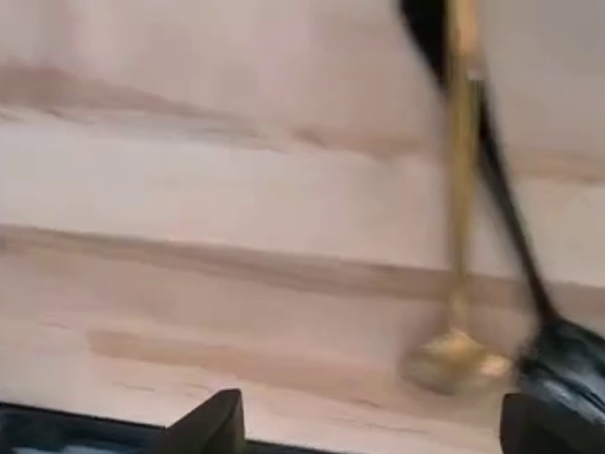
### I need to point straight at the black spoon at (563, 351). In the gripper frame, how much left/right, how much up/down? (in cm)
right: 6.7 centimetres, down: 2.4 centimetres

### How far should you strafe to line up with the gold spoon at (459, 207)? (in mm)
right: 29 millimetres

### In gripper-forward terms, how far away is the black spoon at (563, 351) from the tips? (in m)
0.082 metres

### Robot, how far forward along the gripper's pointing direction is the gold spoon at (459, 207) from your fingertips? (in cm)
8.5 centimetres

